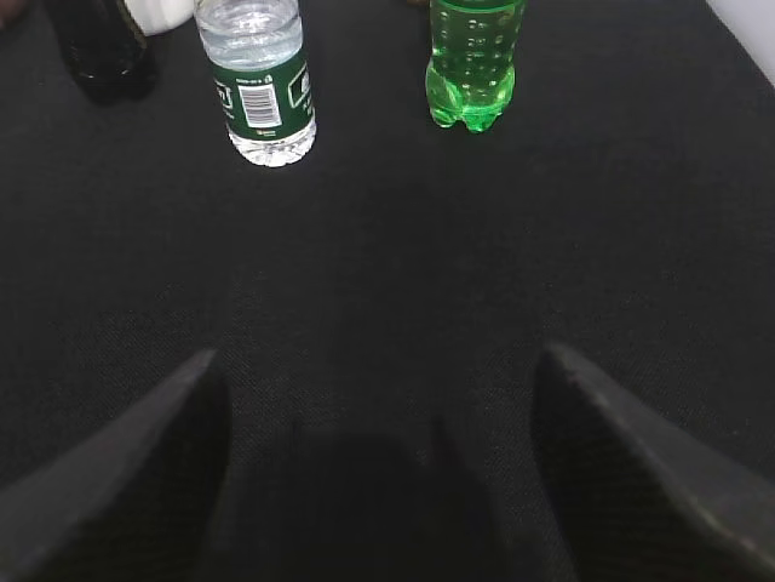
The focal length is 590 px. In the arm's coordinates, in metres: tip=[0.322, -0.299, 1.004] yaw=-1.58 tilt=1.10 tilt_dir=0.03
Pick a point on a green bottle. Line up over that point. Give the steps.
Green bottle: pixel (475, 62)
Where the gripper would land: (413, 568)
Gap right in the image ≈ 0.053 m
Gap up in the image ≈ 0.274 m
Image right, in the arm's axes = (cos(yaw), sin(yaw)) = (cos(-1.58), sin(-1.58)) = (-0.009, -1.000)
Image up, in the arm's axes = (-sin(yaw), cos(yaw)) = (1.000, -0.009)
Move = gap right · image right + gap up · image up = 0.053 · (-0.009, -1.000) + 0.274 · (1.000, -0.009) = (0.274, -0.055) m
Target = tip + move = (0.322, -0.299) + (0.274, -0.055) = (0.596, -0.354) m
Distance to move = √(0.274² + (-0.055)²) = 0.279 m
Lined up already (within 0.02 m)? 0.279 ≥ 0.02, so no
